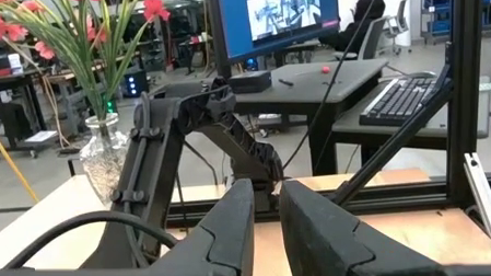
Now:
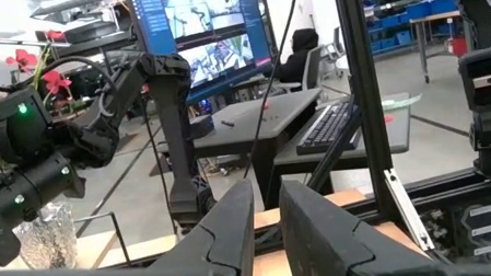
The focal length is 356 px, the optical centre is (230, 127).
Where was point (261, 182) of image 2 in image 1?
[314, 147]
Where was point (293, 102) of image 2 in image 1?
[358, 70]
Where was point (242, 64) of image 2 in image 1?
[309, 22]
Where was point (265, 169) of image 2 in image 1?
[322, 133]
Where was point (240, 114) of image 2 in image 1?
[299, 75]
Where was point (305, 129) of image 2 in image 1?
[369, 100]
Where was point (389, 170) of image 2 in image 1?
[471, 154]
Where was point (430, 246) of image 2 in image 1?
out of view
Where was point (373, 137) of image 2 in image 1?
[461, 116]
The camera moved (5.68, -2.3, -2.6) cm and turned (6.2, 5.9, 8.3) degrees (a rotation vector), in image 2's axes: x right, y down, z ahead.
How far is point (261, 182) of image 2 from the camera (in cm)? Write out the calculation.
Same point in image 1: (314, 147)
Lens distortion: small
Without the rotation = (314, 147) rotated by (-6.2, -5.9, -8.3) degrees = (282, 176)
Disparity in x = 282 - 261 = 21 px
Pixels from centre = 282 - 230 = 52 px
Depth = (focal length * move right - pixels from centre * move ahead) / disparity = (356 * 5.68 - 52 * (-2.6)) / 21 = (2022.08 - (-135.2)) / 21 = 2157.28 / 21 = 102.7 cm
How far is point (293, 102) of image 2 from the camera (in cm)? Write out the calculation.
Same point in image 1: (358, 70)
Lens distortion: small
Without the rotation = (358, 70) rotated by (-6.2, -5.9, -8.3) degrees = (310, 96)
Disparity in x = 310 - 293 = 17 px
Pixels from centre = 310 - 230 = 80 px
Depth = (focal length * move right - pixels from centre * move ahead) / disparity = (356 * 5.68 - 80 * (-2.6)) / 17 = (2022.08 - (-208)) / 17 = 2230.08 / 17 = 131.2 cm
